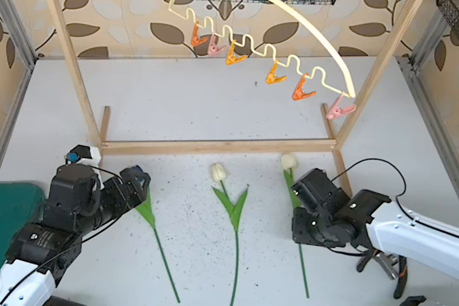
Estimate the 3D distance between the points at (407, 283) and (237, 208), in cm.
37.0
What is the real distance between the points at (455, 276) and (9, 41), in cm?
115.0
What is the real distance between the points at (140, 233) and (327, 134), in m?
0.530
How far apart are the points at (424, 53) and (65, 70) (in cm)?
103.0
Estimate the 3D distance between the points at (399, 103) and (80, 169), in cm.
90.4
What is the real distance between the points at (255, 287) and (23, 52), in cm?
91.3
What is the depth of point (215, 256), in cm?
86.2
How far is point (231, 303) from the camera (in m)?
0.806
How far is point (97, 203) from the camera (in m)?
0.630
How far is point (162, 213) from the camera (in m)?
0.929
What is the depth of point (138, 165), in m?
0.990
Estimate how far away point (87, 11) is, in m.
1.132
